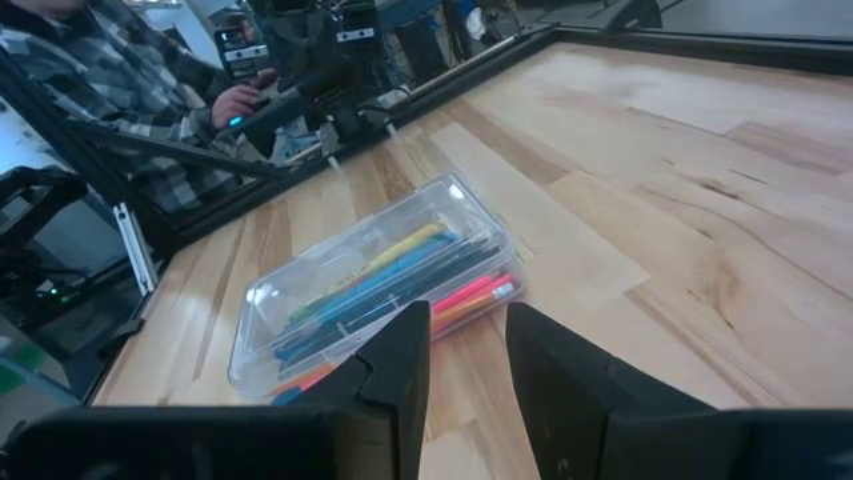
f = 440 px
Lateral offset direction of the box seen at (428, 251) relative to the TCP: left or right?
Looks like left.
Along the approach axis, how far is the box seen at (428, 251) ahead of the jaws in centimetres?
Close to 22.5 cm.
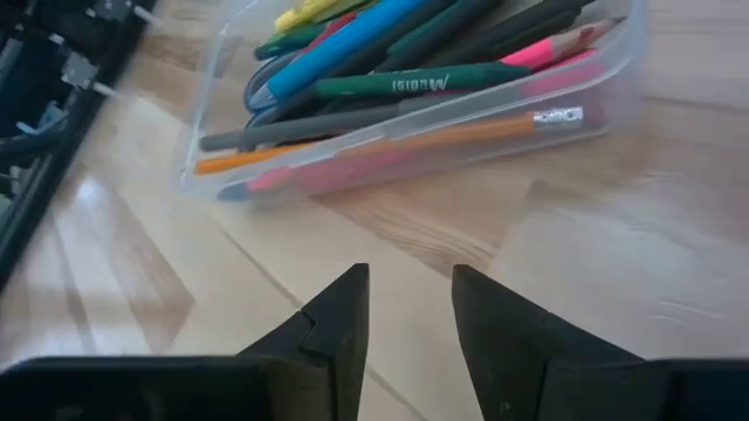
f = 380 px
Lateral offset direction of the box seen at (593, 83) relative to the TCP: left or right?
Looks like right.
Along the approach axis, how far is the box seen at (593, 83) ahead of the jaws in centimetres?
Close to 3.3 cm.
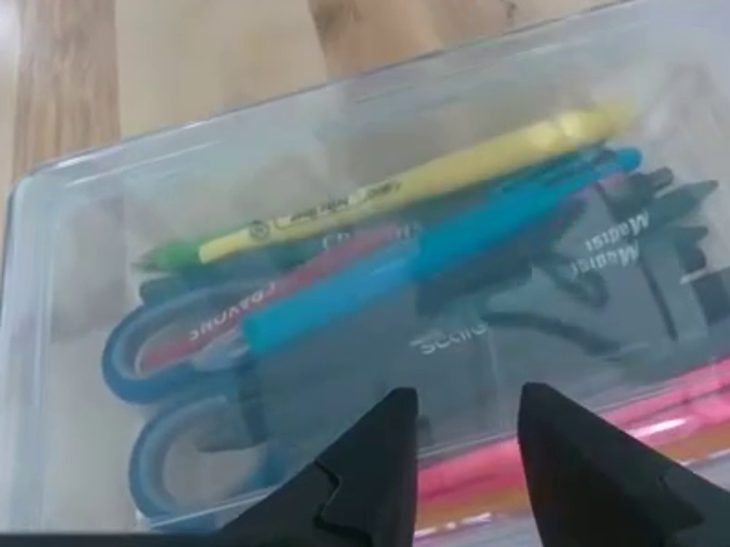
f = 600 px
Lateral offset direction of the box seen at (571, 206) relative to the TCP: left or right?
Looks like right.
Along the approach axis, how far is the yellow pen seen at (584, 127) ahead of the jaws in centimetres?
Close to 11.1 cm.
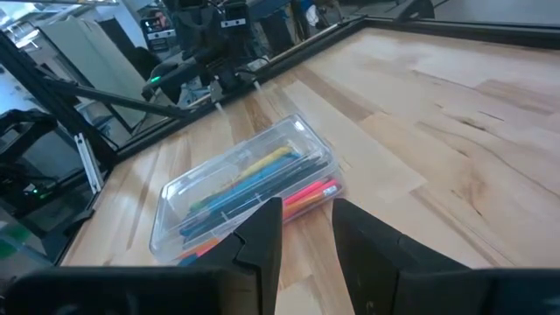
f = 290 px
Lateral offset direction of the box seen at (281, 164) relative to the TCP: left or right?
Looks like left.
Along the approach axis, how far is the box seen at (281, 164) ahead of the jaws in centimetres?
Close to 21.4 cm.
